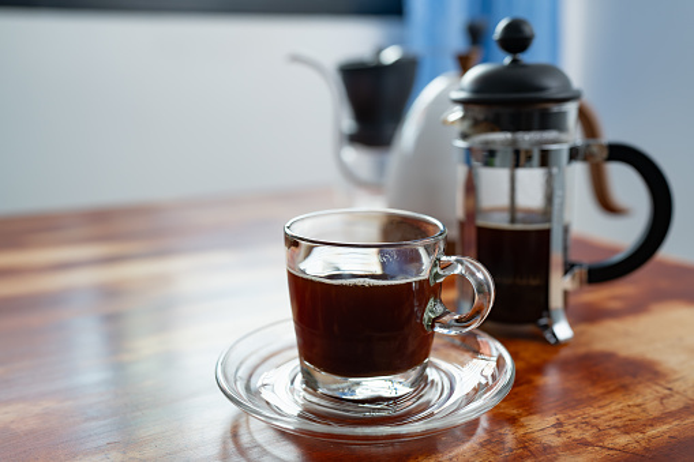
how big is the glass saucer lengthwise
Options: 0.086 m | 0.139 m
0.139 m
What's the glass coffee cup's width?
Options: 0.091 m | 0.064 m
0.091 m
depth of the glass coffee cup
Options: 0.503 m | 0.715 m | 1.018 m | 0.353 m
0.503 m
